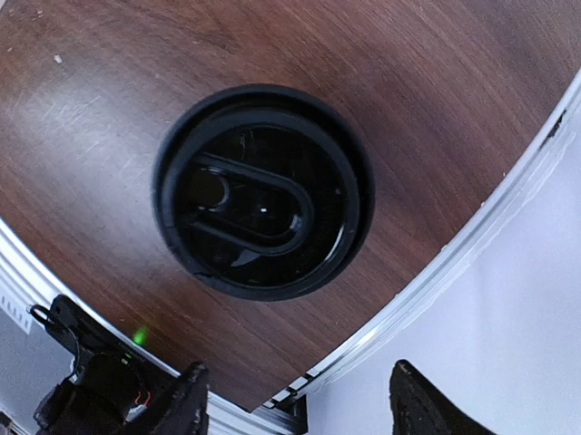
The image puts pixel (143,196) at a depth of 23 centimeters.
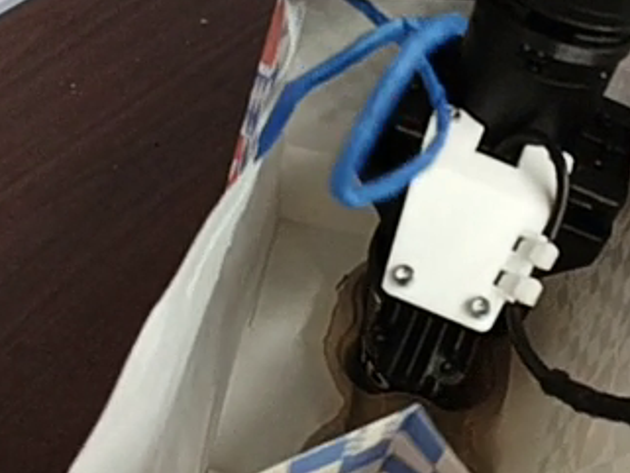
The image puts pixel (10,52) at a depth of 54 centimeters.
